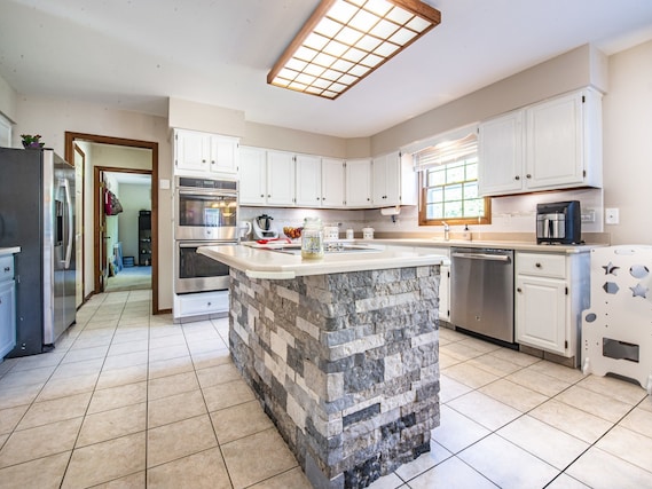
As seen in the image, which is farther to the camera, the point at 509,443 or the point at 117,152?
the point at 117,152

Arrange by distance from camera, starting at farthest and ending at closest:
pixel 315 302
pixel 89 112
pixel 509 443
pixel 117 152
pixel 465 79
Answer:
pixel 117 152 > pixel 89 112 > pixel 465 79 > pixel 509 443 > pixel 315 302

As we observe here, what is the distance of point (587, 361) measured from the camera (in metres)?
2.33

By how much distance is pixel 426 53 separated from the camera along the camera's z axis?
8.76 ft

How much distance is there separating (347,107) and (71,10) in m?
2.62

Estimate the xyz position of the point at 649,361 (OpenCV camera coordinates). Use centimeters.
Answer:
(212, 77, 207)

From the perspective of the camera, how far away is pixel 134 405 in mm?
1953

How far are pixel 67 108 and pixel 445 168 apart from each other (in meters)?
4.58

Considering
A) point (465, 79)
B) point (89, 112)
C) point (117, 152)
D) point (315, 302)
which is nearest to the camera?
point (315, 302)

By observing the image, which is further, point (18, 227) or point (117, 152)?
point (117, 152)

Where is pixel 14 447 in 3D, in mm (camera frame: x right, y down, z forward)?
(-1536, 999, 1583)

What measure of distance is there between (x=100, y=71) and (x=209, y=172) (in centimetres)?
132

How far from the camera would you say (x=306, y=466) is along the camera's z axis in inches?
53.7

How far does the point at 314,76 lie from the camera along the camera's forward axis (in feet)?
9.83

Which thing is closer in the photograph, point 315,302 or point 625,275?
point 315,302

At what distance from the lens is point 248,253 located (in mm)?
1701

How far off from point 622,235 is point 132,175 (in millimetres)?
9328

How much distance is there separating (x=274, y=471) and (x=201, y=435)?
1.61ft

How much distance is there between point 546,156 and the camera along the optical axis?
2765 millimetres

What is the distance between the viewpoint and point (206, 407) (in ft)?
6.34

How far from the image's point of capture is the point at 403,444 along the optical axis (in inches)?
56.4

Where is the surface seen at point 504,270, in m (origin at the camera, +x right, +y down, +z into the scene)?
(1.57, 0.23, 2.77)

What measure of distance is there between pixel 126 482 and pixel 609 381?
294cm
